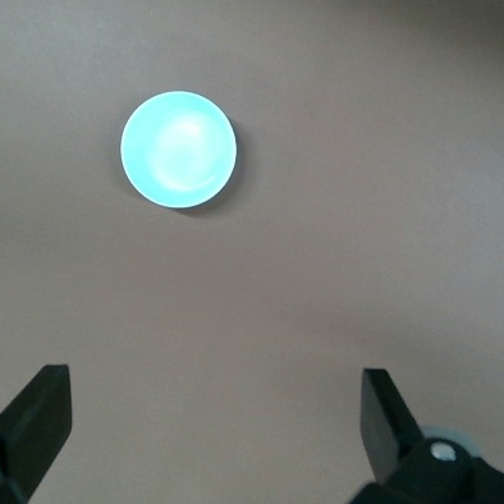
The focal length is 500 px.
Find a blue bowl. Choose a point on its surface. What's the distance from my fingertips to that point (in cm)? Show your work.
Where the fingertips would meet: pixel (221, 379), depth ≈ 16.4 cm
Blue bowl: pixel (178, 147), depth ≈ 54.8 cm
Forward = object depth − fingertip depth = 54.8 − 16.4 = 38.4 cm
Right of the fingertips ≈ -7.3 cm
Down from the fingertips ≈ -11.6 cm
Distance = √(forward² + right² + down²) = √(38.4² + (-7.3)² + (-11.6)²) = 40.8 cm
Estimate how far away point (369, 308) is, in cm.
55.7
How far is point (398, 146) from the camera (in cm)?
54.8
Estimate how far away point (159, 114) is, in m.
0.535
